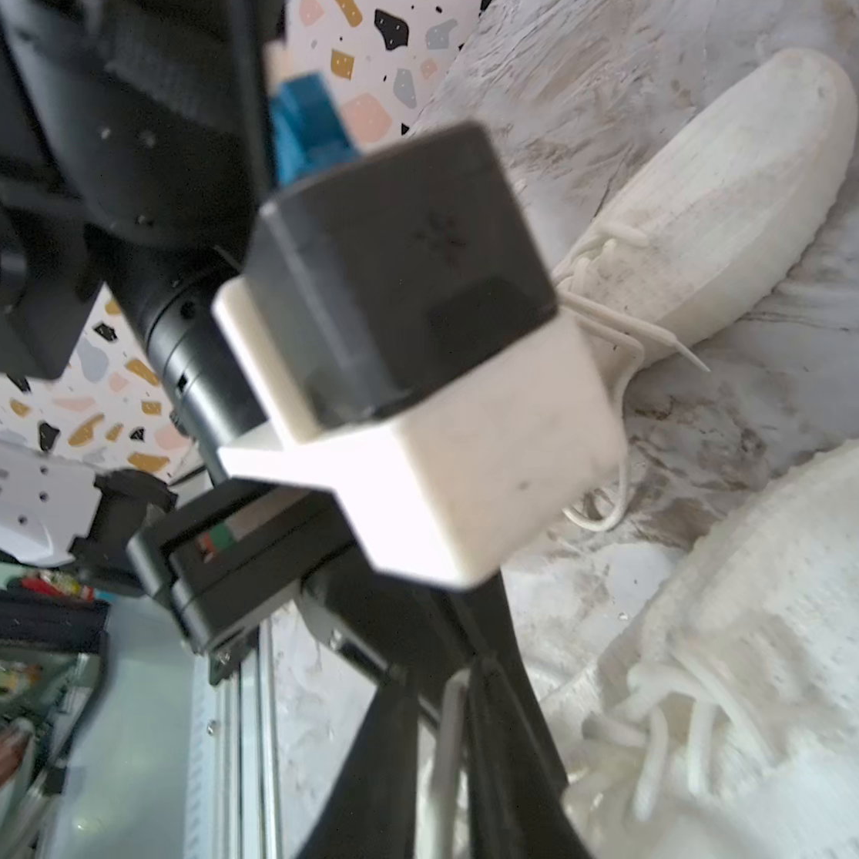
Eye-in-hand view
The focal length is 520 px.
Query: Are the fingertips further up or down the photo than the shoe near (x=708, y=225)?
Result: down
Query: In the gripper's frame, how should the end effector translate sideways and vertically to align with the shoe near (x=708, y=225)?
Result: 102 millimetres to the right; 52 millimetres up
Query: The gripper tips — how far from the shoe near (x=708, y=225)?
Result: roughly 185 millimetres
